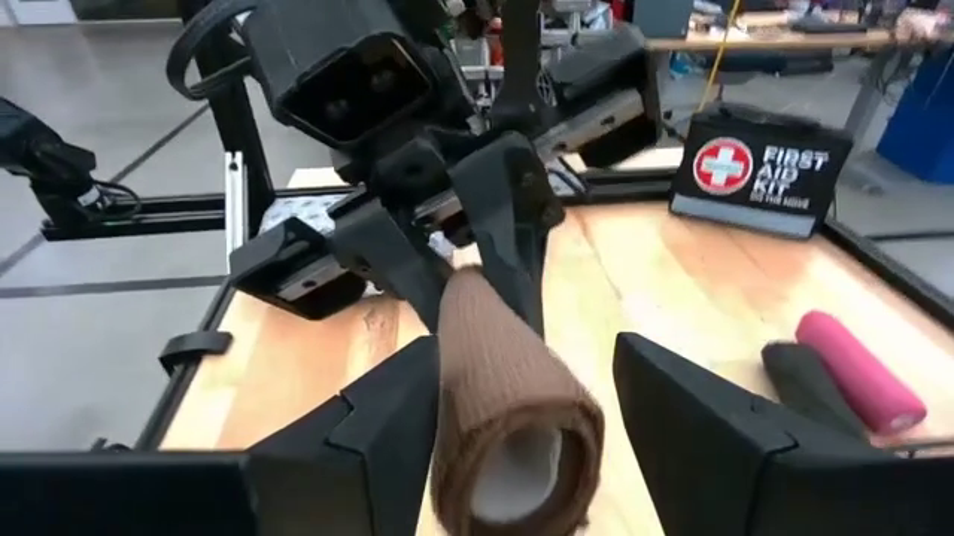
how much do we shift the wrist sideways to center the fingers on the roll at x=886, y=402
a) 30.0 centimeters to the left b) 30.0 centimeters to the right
b)

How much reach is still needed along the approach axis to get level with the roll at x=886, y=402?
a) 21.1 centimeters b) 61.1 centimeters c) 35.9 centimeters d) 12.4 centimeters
a)

